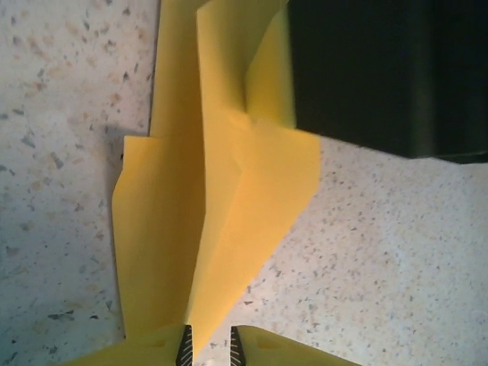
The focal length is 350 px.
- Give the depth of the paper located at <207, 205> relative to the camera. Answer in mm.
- Looks like 128 mm.
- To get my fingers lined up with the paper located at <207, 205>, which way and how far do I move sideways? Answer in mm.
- That's 2 mm to the left.
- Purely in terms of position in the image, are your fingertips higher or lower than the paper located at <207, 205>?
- The fingertips are lower in the image.
